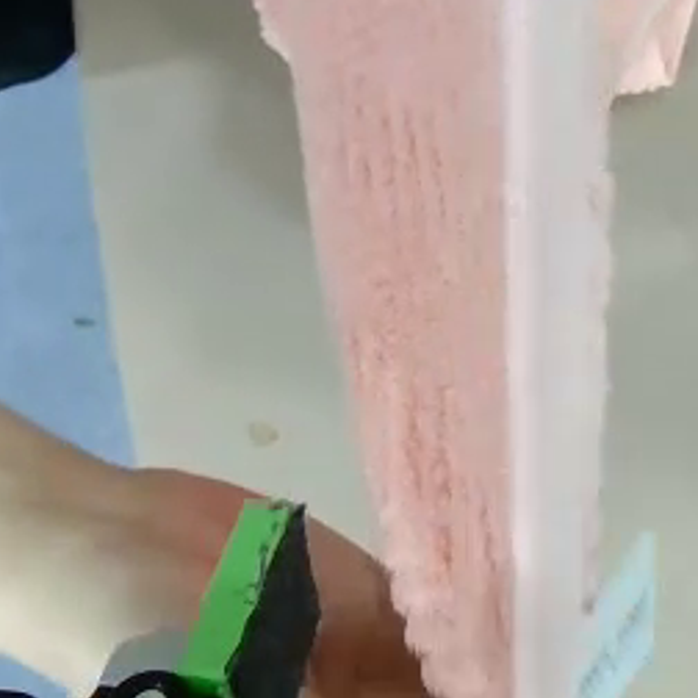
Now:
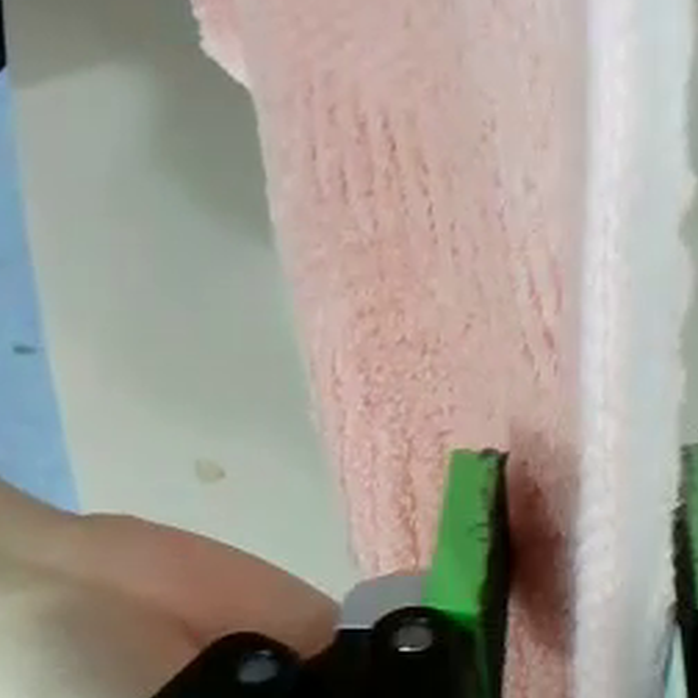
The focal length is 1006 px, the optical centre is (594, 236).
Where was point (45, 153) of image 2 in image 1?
[113, 135]
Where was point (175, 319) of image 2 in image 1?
[235, 292]
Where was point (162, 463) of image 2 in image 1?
[219, 428]
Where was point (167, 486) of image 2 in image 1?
[224, 449]
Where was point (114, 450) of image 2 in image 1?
[175, 415]
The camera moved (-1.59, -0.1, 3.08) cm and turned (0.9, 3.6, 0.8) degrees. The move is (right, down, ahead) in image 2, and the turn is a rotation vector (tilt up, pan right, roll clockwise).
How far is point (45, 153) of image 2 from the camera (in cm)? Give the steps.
Same point in image 1: (113, 135)
Lens distortion: too large to triangulate
Depth ≈ 51.0 cm
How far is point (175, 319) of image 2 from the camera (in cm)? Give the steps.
Same point in image 1: (235, 292)
Lens distortion: too large to triangulate
Depth ≈ 53.6 cm
